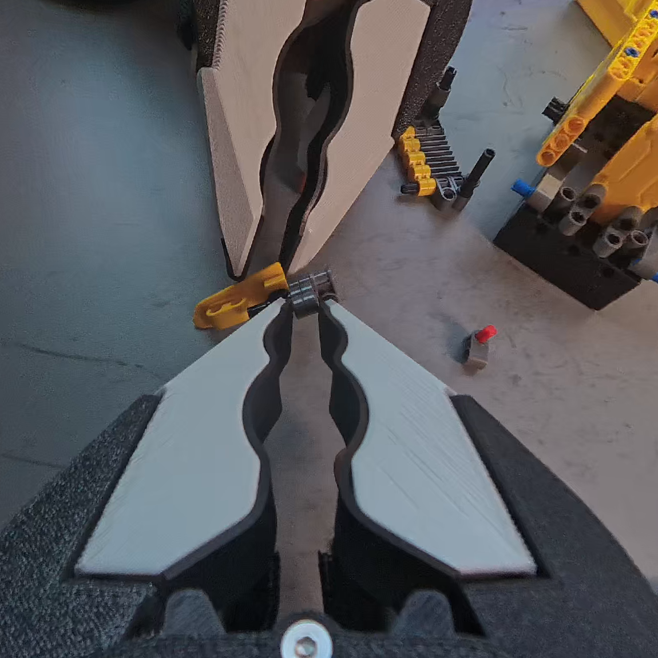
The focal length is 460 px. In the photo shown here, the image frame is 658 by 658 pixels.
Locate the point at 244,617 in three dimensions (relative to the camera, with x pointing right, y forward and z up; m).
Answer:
(-0.026, 0.136, -0.089)

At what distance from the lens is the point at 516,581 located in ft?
0.204

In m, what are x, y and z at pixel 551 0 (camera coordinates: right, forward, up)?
(0.144, 0.317, 0.211)

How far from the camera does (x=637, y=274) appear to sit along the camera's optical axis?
0.626 ft

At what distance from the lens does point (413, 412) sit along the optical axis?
0.091m

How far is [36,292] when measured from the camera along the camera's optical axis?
167mm

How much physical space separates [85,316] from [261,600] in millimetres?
116

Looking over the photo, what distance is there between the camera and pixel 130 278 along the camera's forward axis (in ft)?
0.580

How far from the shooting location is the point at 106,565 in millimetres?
61

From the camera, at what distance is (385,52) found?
6.07 inches

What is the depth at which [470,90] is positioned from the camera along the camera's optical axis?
264 millimetres

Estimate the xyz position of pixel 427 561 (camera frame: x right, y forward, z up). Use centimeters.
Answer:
(1.4, 6.3, -3.3)

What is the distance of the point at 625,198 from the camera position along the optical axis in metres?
0.188
